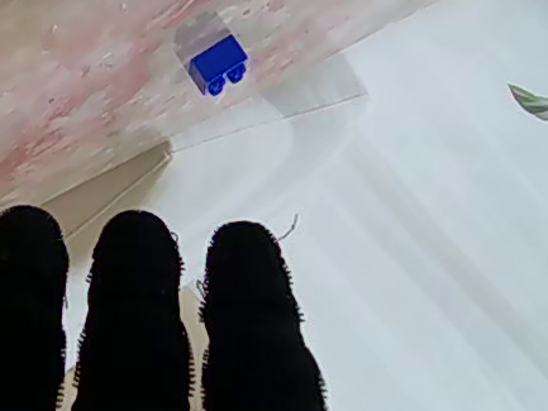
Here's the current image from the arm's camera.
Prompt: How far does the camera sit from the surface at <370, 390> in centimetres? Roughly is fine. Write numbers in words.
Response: sixty-seven centimetres

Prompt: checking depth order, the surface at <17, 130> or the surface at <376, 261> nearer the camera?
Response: the surface at <17, 130>

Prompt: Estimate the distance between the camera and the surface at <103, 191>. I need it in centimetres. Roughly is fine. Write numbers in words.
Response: fifty-eight centimetres

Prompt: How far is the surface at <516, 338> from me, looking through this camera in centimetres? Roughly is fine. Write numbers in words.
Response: seventy-six centimetres

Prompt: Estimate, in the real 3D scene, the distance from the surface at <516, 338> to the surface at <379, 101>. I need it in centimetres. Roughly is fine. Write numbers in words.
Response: twenty-eight centimetres

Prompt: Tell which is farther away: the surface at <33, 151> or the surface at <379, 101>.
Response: the surface at <379, 101>

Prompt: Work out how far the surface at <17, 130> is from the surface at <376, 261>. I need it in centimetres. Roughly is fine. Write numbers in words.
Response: forty-six centimetres

